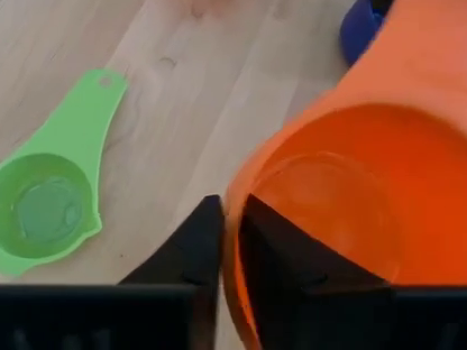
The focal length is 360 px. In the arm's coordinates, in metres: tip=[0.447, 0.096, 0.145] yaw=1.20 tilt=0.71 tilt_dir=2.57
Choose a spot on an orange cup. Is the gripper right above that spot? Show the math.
Orange cup: at (388, 172)
Going straight down, the gripper lands at: (174, 252)
Error right in the picture: about 0.051 m
Error up in the picture: about 0.015 m
Picture right, in the arm's axes = (cos(yaw), sin(yaw)) = (cos(1.20), sin(1.20)) = (0.362, 0.932)
Picture up, in the arm's axes = (-sin(yaw), cos(yaw)) = (-0.932, 0.362)
Move = error right * picture right + error up * picture up = 0.051 * (0.362, 0.932) + 0.015 * (-0.932, 0.362) = (0.004, 0.053) m
Target = tip + move = (0.447, 0.096) + (0.004, 0.053) = (0.451, 0.149) m
Distance to move = sqrt(0.004^2 + 0.053^2) = 0.053 m
Lined up (within 0.02 m)? 0.053 >= 0.02, so no
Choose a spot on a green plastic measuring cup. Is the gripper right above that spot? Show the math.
Green plastic measuring cup: at (37, 209)
Going straight down, the gripper lands at: (174, 252)
Error right in the picture: about -0.089 m
Error up in the picture: about 0.025 m
Picture right, in the arm's axes = (cos(yaw), sin(yaw)) = (cos(1.20), sin(1.20)) = (0.362, 0.932)
Picture up, in the arm's axes = (-sin(yaw), cos(yaw)) = (-0.932, 0.362)
Move = error right * picture right + error up * picture up = -0.089 * (0.362, 0.932) + 0.025 * (-0.932, 0.362) = (-0.056, -0.074) m
Target = tip + move = (0.447, 0.096) + (-0.056, -0.074) = (0.391, 0.022) m
Distance to move = sqrt((-0.056)^2 + (-0.074)^2) = 0.093 m
Lined up (within 0.02 m)? 0.093 >= 0.02, so no
